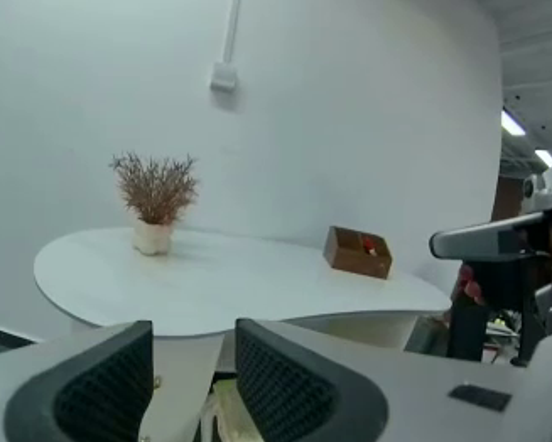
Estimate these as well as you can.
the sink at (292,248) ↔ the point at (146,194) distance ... not in frame
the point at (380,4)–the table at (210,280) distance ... 150.4cm
